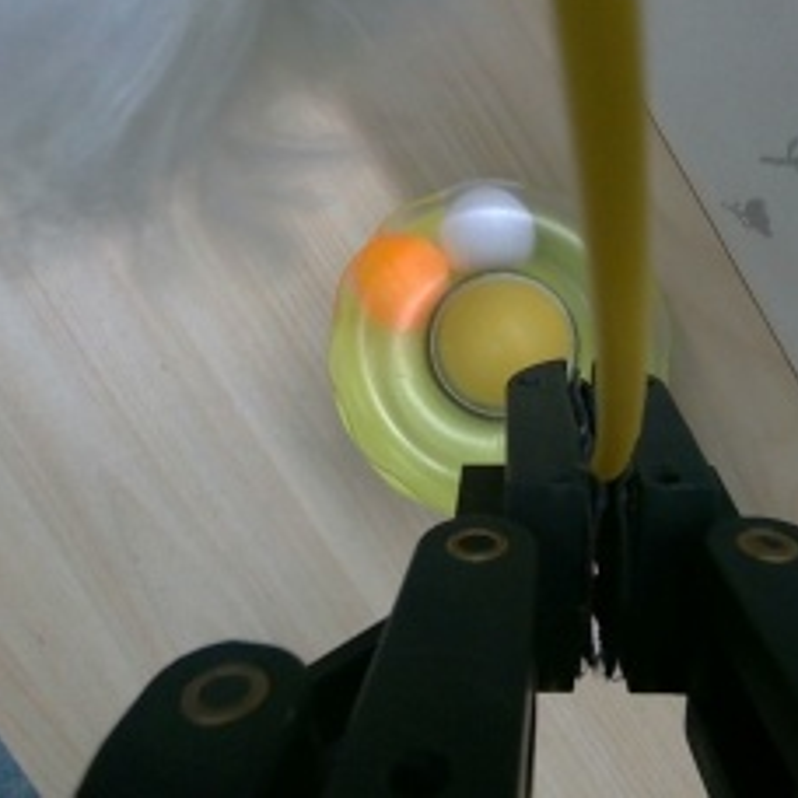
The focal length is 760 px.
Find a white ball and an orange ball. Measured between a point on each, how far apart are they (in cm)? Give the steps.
White ball: pixel (481, 243), depth: about 18.7 cm
Orange ball: pixel (397, 267), depth: about 18.8 cm
Offset in the image plane: about 2.2 cm
Depth offset = 18.8 - 18.7 = 0.1 cm
Total distance = sqrt(offset in the image plane^2 + depth offset^2) = sqrt(2.2^2 + 0.1^2) = 2.2 cm
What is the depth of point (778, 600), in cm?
6.6
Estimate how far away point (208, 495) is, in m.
0.226
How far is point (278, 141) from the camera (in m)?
0.231
